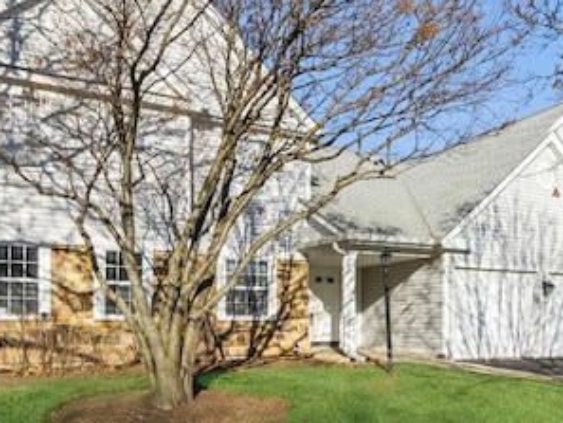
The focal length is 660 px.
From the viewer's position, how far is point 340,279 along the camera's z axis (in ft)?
59.0

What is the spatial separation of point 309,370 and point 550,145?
992cm

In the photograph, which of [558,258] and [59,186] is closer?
[59,186]

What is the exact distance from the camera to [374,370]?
40.5 feet

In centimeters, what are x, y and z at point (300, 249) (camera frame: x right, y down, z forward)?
(46, 91, 1545)

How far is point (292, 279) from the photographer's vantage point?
15323 mm

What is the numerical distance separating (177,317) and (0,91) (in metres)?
6.87

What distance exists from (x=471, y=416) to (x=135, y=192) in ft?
27.4

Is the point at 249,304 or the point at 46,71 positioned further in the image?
the point at 249,304

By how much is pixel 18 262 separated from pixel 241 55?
6.69 metres

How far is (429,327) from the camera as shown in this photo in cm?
1572

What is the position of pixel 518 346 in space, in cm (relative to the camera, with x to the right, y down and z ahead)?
(612, 347, 1640)

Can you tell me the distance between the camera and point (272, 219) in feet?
49.7

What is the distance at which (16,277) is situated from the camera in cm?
1272

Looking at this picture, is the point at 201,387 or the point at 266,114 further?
the point at 266,114

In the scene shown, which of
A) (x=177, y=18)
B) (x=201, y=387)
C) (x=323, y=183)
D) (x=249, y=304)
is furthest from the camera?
(x=323, y=183)

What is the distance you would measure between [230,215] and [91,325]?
19.2 ft

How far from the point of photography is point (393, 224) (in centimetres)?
1636

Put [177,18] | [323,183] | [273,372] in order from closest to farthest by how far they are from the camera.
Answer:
[177,18] < [273,372] < [323,183]

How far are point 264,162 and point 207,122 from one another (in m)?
5.95

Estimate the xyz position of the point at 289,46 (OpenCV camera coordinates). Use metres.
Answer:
(0.11, -2.00, 8.34)

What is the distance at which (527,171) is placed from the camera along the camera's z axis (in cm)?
1728

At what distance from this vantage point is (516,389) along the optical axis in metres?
10.2
